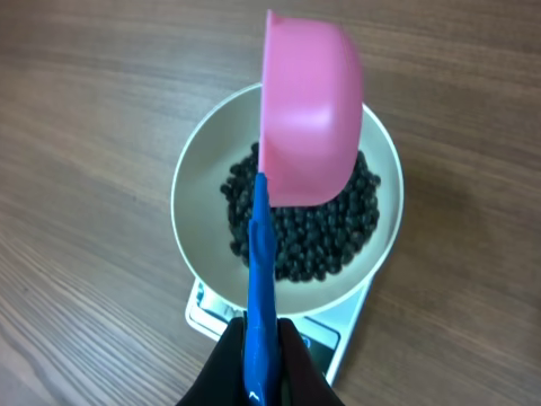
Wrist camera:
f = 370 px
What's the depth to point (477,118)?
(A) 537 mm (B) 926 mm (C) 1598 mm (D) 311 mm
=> (D) 311 mm
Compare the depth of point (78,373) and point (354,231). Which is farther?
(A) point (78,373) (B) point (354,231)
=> (A) point (78,373)
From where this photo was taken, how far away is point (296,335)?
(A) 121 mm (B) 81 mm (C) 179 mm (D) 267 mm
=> (B) 81 mm
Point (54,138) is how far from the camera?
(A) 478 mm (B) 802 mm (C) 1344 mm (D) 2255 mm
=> (A) 478 mm
